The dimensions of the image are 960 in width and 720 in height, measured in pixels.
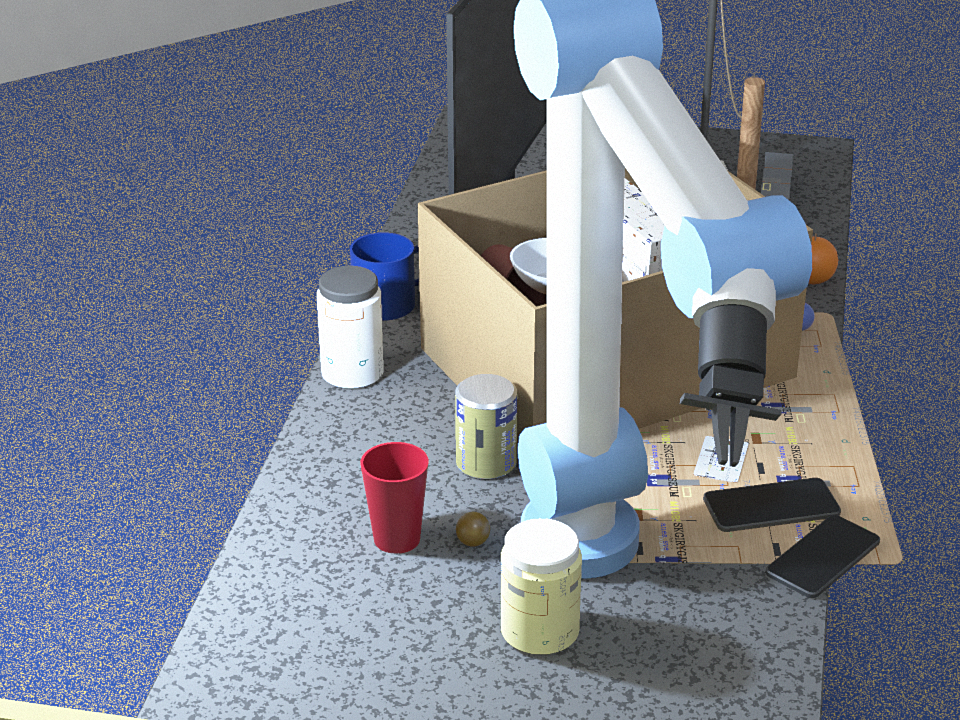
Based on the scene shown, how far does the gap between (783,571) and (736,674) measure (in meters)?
0.17

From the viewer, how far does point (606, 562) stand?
2034 mm

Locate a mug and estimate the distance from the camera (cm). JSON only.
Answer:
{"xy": [389, 270], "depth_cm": 247.1}

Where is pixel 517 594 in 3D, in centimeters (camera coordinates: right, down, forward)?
(3.9, 24.4, 189.9)

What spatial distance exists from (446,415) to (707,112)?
2.538 ft

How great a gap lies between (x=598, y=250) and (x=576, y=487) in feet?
0.92

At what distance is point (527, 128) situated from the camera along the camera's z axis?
107.64 inches

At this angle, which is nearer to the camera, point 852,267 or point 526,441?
point 526,441

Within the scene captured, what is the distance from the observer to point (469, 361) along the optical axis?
2318mm

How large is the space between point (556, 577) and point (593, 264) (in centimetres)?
32.5

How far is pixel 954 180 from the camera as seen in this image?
4224mm

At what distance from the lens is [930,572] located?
3031 mm

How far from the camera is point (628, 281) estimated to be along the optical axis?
2165mm

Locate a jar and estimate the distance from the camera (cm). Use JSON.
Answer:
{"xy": [350, 327], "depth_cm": 231.2}

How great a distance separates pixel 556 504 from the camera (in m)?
1.98

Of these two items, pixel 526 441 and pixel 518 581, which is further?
pixel 526 441

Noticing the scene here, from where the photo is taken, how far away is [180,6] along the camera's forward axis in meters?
4.87

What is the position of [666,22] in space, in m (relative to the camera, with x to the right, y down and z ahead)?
(0.514, -0.930, 5.023)

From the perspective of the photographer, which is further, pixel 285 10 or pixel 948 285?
pixel 285 10
